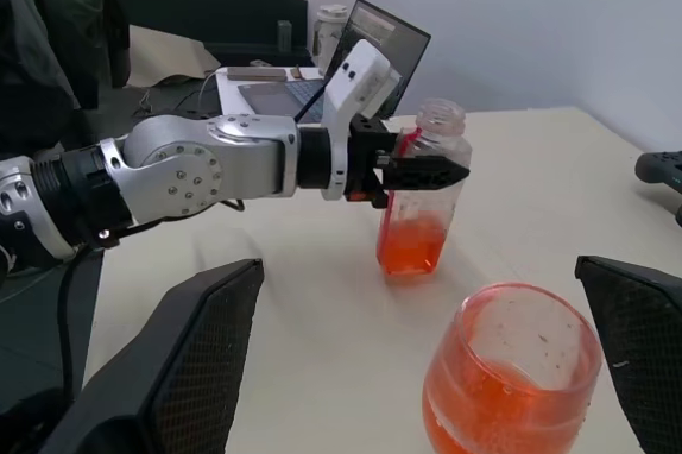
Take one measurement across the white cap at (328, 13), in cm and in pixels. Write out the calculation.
Actual span ≈ 7.5 cm
Edge pixels: (317, 13), (347, 13)
Apparent span = 347 - 317 = 30 px
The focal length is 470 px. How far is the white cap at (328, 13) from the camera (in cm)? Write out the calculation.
Depth = focal length * actual span / apparent span = 470 * 7.5 / 30 = 117.5 cm
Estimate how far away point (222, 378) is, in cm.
7.8
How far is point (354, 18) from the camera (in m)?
1.13
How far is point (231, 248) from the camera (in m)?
0.46
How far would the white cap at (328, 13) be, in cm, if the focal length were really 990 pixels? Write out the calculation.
Depth = focal length * actual span / apparent span = 990 * 7.5 / 30 = 247.5 cm
